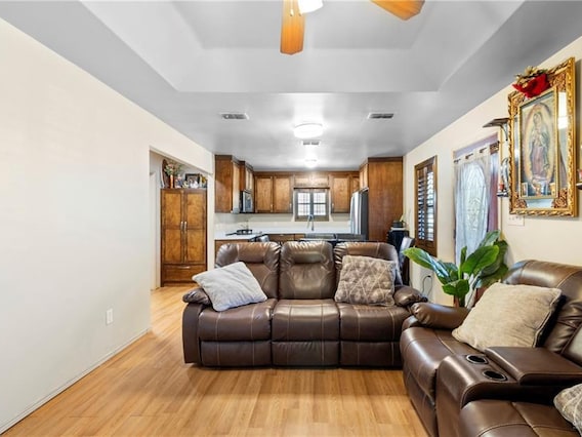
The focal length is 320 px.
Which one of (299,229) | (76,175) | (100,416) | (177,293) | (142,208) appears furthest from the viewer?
(299,229)

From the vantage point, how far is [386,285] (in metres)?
2.93

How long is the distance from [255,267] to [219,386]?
117 cm

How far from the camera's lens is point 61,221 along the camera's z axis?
238 cm

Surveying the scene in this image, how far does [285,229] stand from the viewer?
759 centimetres

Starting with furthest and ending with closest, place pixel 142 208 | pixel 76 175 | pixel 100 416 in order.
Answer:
pixel 142 208
pixel 76 175
pixel 100 416

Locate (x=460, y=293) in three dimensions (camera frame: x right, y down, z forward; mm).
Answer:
(1457, 645, 2676)

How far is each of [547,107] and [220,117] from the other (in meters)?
2.93

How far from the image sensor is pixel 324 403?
7.14 ft

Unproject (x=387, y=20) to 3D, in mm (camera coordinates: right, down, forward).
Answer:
(699, -1423, 2263)

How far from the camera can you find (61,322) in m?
2.37

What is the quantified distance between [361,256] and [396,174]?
305cm

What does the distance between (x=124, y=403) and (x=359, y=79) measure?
10.1 ft

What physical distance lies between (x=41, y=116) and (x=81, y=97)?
44 cm

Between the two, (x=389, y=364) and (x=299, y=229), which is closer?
(x=389, y=364)

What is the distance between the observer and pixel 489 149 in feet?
9.62

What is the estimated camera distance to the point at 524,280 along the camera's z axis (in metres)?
2.00

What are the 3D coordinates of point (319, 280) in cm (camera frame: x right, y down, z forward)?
(29, 64, 326)

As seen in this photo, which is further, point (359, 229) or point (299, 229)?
point (299, 229)

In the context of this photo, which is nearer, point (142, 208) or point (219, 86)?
point (219, 86)

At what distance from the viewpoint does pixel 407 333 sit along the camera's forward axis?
2.17m

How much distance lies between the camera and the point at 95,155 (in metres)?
2.75

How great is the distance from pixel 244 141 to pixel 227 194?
134 centimetres
